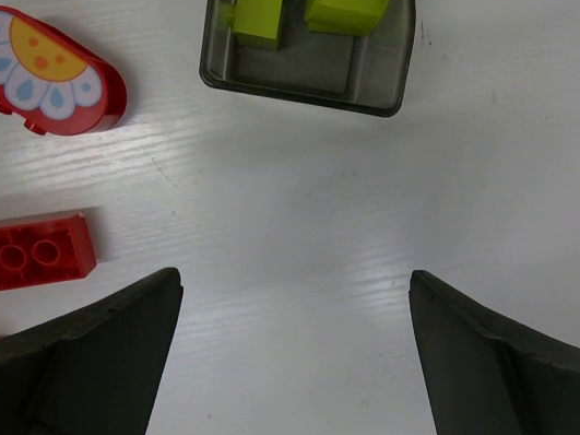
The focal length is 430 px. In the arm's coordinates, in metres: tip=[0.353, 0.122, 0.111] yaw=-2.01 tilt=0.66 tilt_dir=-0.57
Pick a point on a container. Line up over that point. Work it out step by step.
Container: at (312, 82)
Where the gripper would land: (283, 221)
Error right in the image: about 0.017 m
Error up in the image: about 0.075 m
Image right, in the arm's axes = (cos(yaw), sin(yaw)) = (cos(-2.01), sin(-2.01)) = (-0.425, -0.905)
Image up, in the arm's axes = (-sin(yaw), cos(yaw)) = (0.905, -0.425)
Move = error right * image right + error up * image up = 0.017 * (-0.425, -0.905) + 0.075 * (0.905, -0.425) = (0.061, -0.047) m
Target = tip + move = (0.353, 0.122) + (0.061, -0.047) = (0.414, 0.075) m
Distance to move = sqrt(0.061^2 + (-0.047)^2) = 0.077 m
Lined up before moving (within 0.02 m)? 0.077 >= 0.02, so no
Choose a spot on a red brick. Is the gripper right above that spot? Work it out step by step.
Red brick: at (19, 254)
Where the gripper would land: (283, 221)
Error right in the image: about -0.132 m
Error up in the image: about -0.010 m
Image right, in the arm's axes = (cos(yaw), sin(yaw)) = (cos(-2.01), sin(-2.01)) = (-0.425, -0.905)
Image up, in the arm's axes = (-sin(yaw), cos(yaw)) = (0.905, -0.425)
Move = error right * image right + error up * image up = -0.132 * (-0.425, -0.905) + (-0.010) * (0.905, -0.425) = (0.047, 0.124) m
Target = tip + move = (0.353, 0.122) + (0.047, 0.124) = (0.400, 0.246) m
Distance to move = sqrt(0.047^2 + 0.124^2) = 0.133 m
Lined up (within 0.02 m)? 0.133 >= 0.02, so no
